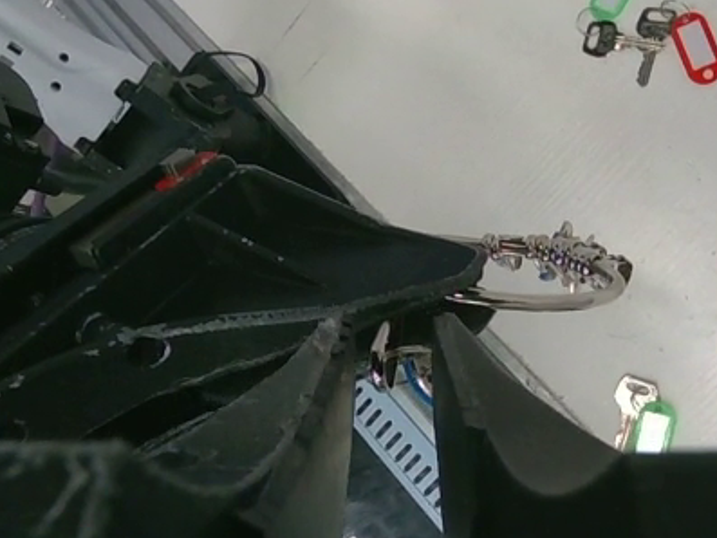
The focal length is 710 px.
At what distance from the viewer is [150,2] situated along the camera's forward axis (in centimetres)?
64.2

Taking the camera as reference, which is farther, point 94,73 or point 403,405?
point 403,405

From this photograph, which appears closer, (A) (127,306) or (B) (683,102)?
(A) (127,306)

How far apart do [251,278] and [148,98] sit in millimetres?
308

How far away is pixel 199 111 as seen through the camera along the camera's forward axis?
471 mm

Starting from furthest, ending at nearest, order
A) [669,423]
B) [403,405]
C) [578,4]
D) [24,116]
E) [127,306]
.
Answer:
1. [403,405]
2. [578,4]
3. [669,423]
4. [24,116]
5. [127,306]

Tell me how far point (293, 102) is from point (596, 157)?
0.806 feet

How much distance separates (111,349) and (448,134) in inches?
15.11

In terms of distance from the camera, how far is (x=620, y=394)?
0.443 meters

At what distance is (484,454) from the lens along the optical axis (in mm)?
77

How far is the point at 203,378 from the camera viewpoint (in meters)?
0.169

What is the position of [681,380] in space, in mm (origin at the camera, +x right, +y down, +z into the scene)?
(201, 69, 428)

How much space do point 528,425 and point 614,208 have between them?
0.396m

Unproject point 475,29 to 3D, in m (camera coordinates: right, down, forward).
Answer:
(0.085, -0.173, 0.499)

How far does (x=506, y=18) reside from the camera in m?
0.489

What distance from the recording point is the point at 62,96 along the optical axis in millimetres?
440

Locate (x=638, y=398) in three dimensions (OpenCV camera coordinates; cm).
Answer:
(17.7, 8.2, 43.7)

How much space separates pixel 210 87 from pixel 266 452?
0.443 m

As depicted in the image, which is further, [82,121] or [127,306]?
[82,121]

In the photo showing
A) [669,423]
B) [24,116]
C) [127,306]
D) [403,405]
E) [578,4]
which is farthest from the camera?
[403,405]

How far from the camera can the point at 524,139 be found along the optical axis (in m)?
0.479

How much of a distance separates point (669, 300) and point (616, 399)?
0.072 meters

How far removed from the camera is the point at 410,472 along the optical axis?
1.675ft
